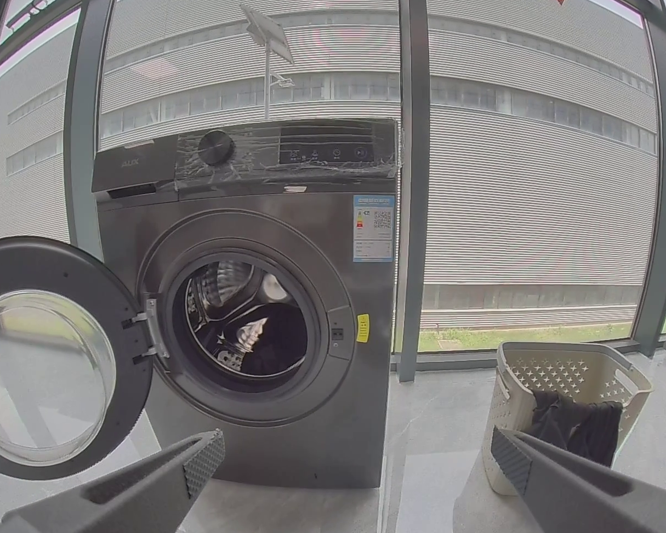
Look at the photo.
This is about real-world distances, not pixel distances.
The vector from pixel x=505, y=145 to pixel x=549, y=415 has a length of 41.1 in.
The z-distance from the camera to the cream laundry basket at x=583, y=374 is 24.8 in.
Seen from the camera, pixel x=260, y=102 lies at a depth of 41.4 in.
